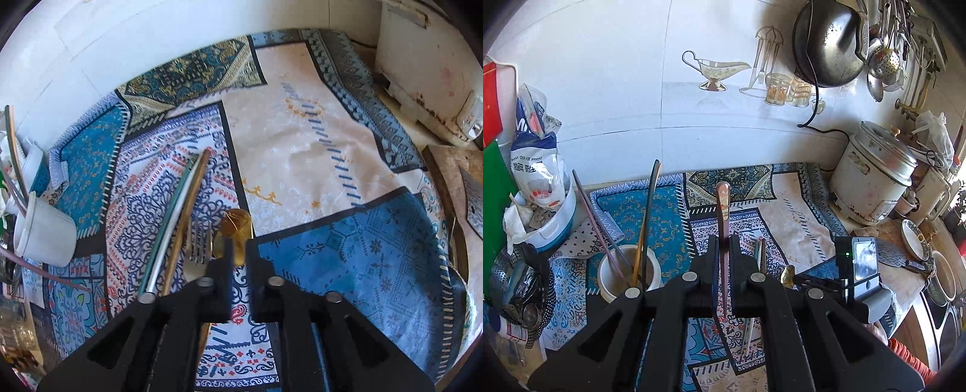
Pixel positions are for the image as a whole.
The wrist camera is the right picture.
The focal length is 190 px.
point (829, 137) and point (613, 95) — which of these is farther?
point (829, 137)

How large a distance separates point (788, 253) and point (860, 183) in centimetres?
28.6

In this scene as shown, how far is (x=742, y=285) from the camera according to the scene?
7.2 centimetres

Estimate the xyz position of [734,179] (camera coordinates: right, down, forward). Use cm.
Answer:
(2.4, -3.8, 47.1)

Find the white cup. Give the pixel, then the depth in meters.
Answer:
[630,276], 0.226 meters

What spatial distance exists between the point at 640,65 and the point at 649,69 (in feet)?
0.064

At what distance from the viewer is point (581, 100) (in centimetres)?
23.7

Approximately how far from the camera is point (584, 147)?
0.303m

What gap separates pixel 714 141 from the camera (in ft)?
1.314

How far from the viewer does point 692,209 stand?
0.422m

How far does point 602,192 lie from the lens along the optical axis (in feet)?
1.171

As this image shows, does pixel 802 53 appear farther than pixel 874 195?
No

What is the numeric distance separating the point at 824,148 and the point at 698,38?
46.9 cm

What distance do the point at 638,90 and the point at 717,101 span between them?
0.156 metres

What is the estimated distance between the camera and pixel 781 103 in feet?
1.226

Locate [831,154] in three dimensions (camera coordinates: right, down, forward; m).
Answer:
(0.353, -0.133, 0.535)

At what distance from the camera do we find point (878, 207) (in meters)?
0.389

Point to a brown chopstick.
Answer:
[722,229]

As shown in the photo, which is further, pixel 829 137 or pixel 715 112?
pixel 829 137
